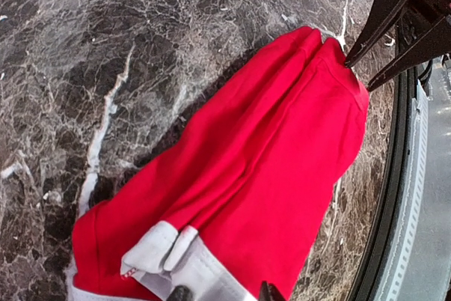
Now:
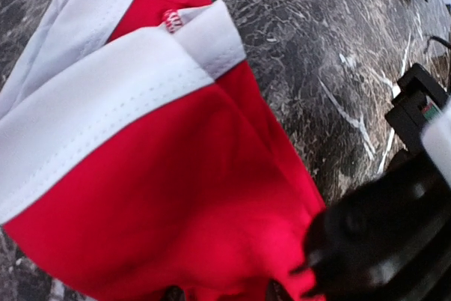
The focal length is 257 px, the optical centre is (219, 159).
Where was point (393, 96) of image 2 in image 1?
[340, 43]
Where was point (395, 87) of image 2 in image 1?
[339, 37]
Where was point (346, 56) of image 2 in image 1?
[288, 16]
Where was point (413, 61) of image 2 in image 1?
[354, 17]
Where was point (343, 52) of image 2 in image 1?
[285, 13]
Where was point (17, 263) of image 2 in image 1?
[44, 198]
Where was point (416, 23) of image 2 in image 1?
out of view
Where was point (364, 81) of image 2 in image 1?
hidden
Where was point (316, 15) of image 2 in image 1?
out of view
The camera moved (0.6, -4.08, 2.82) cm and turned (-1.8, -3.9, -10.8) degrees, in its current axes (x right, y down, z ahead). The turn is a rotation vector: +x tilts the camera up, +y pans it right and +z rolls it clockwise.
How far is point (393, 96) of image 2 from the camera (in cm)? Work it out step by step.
In image 1: (340, 43)
Lens distortion: too large to triangulate
Depth by eye ~ 17.1 cm
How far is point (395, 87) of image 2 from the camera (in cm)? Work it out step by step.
In image 1: (339, 37)
Lens distortion: too large to triangulate
Depth by eye ~ 17.3 cm
